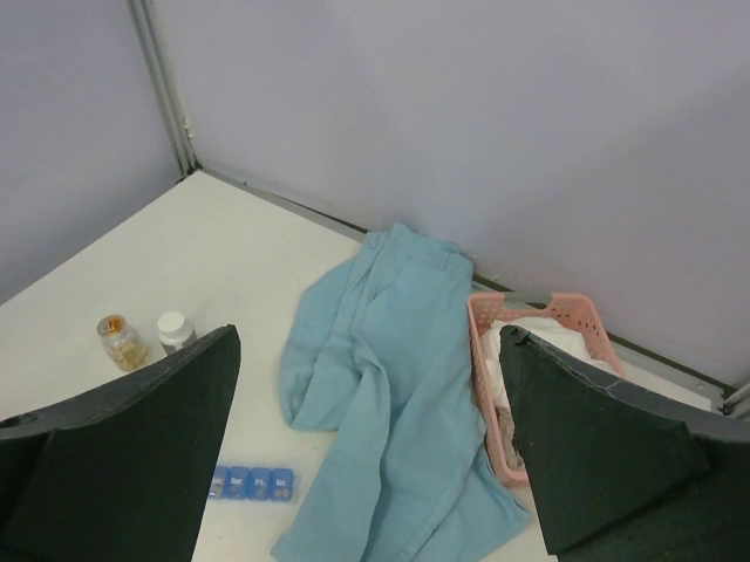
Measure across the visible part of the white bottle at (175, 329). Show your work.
Real size ≈ 4.7 cm
Edges: (160, 338), (189, 322)
Apparent size = √((189 - 160)² + (338 - 322)²) = 33 px
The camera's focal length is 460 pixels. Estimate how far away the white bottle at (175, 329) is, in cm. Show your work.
Depth = focal length × real size / apparent size = 460 × 4.7 / 33 = 65.5 cm
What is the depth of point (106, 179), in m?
0.918
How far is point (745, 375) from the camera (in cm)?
74.2
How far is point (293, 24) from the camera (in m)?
0.715
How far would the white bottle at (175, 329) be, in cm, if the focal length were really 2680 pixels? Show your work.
Depth = focal length × real size / apparent size = 2680 × 4.7 / 33 = 381.7 cm
